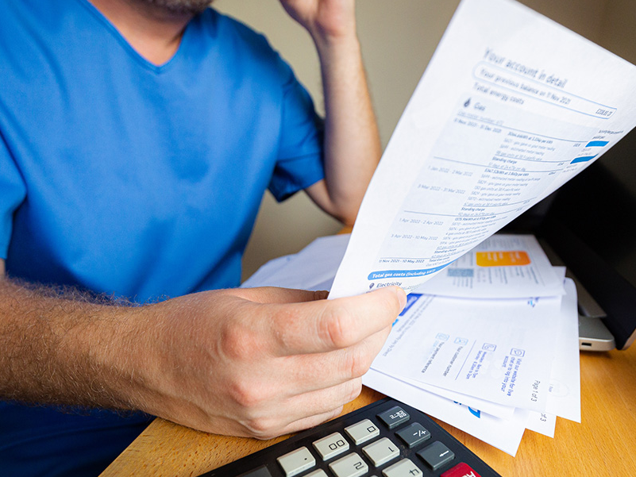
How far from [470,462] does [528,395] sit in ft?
0.27

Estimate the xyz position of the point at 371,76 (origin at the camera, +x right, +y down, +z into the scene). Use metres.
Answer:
(0.17, -0.50, 1.25)

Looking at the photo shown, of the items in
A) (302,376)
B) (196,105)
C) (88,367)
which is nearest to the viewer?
(302,376)

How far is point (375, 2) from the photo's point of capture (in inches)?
46.8

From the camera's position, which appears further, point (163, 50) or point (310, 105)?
point (310, 105)

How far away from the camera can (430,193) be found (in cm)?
25

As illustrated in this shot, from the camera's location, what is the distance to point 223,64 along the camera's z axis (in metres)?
0.76

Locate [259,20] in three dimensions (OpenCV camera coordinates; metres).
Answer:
(-0.17, -0.67, 1.28)

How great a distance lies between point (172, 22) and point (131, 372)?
0.60 m

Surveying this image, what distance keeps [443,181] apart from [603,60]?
12 cm

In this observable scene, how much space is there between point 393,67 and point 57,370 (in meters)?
1.17

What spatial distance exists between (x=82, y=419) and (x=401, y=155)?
1.74ft

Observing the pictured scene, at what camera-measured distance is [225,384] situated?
11.1 inches

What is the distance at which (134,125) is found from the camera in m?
0.64

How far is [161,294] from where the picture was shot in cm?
68

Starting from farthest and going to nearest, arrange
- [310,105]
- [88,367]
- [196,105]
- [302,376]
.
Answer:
[310,105] > [196,105] > [88,367] > [302,376]

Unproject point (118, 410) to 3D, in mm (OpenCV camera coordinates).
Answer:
(-170, 149, 378)

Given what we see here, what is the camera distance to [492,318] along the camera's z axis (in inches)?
16.5

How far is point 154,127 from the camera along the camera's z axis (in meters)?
0.66

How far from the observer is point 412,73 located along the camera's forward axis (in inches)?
48.3

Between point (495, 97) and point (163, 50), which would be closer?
point (495, 97)

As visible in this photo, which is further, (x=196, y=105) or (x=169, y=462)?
(x=196, y=105)

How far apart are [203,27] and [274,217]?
0.75 m
